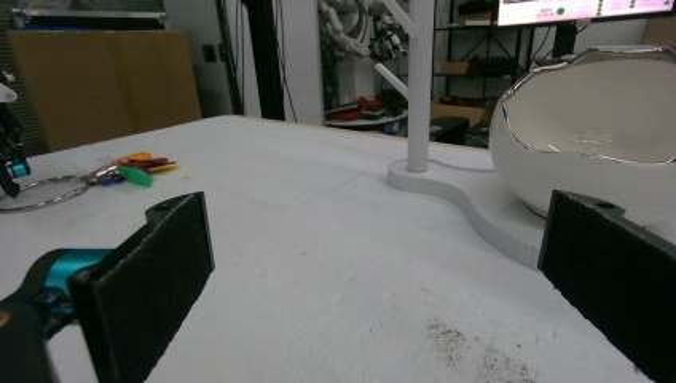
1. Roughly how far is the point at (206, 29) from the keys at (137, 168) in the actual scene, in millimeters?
Roughly 2073 millimeters
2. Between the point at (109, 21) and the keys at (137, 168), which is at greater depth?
The point at (109, 21)
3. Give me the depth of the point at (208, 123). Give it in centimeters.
Roughly 68.3 centimeters
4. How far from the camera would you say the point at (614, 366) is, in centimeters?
Roughly 14.4 centimeters
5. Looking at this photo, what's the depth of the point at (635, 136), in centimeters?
Roughly 23.7 centimeters
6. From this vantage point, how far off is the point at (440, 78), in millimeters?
Roughly 3338 millimeters
